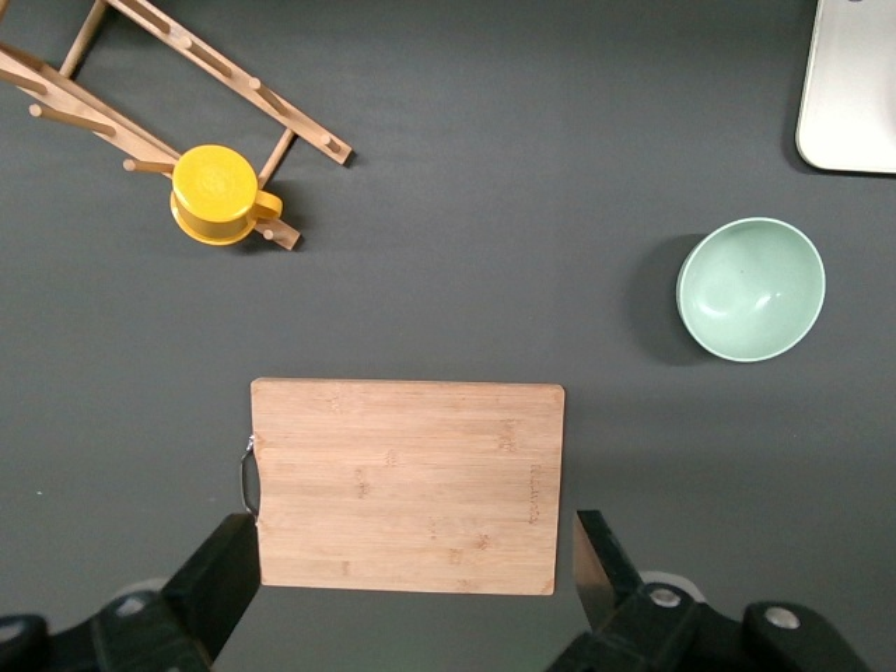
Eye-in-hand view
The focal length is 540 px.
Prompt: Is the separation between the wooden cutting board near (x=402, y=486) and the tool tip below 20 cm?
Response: No

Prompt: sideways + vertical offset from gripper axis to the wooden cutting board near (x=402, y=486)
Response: 4.5 cm left and 13.3 cm down

